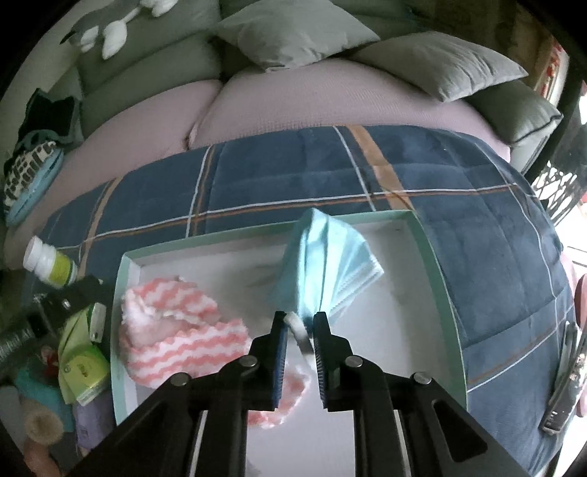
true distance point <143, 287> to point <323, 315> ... 14.7cm
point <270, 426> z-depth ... 13.1cm
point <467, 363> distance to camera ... 14.1cm
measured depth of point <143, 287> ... 15.6cm
